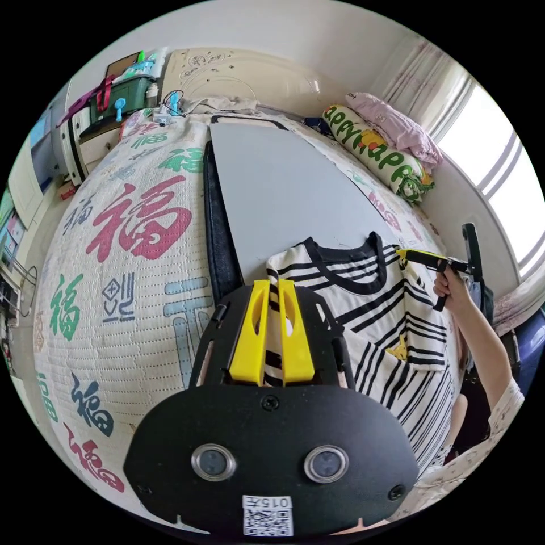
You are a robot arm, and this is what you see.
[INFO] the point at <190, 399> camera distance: 4.4 centimetres.
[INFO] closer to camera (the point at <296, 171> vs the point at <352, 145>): The point at <296, 171>.
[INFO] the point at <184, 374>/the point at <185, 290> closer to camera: The point at <184, 374>.
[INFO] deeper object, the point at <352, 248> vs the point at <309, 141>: The point at <309, 141>.
